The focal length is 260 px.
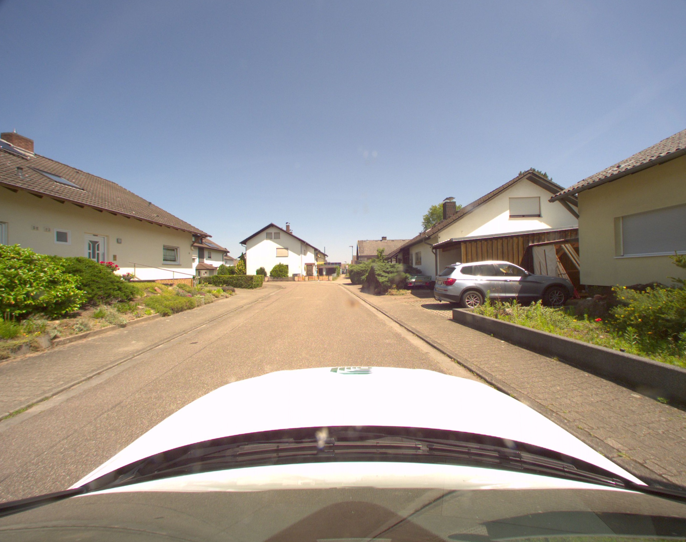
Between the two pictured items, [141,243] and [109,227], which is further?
[141,243]

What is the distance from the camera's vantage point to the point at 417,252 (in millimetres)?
21150

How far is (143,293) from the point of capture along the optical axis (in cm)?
1023

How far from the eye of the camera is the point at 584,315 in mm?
6510

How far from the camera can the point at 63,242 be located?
9900mm

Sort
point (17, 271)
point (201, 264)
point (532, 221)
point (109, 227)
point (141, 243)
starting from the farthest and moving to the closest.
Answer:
point (201, 264) > point (532, 221) > point (141, 243) > point (109, 227) > point (17, 271)

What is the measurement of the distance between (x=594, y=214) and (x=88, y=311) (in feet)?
52.5

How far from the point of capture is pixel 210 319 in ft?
29.0

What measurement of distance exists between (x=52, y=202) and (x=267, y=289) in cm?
1440

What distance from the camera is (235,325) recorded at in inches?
303

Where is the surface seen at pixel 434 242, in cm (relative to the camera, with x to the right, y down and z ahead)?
(544, -171, 1619)

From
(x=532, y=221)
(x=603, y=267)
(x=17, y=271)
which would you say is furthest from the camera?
(x=532, y=221)

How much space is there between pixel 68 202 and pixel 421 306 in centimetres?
1351

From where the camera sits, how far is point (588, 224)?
8664mm

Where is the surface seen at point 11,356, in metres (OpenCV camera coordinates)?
(-6.20, 1.58, 4.73)

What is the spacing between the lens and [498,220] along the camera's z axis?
50.4 feet

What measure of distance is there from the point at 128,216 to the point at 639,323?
17.1 m

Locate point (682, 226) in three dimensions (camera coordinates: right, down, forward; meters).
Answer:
(8.32, -1.07, 6.38)

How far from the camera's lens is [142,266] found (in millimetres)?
13570

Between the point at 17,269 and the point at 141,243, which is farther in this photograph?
the point at 141,243

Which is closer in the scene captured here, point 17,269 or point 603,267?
point 17,269

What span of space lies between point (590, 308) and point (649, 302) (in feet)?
8.37

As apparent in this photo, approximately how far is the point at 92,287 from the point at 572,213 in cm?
1586
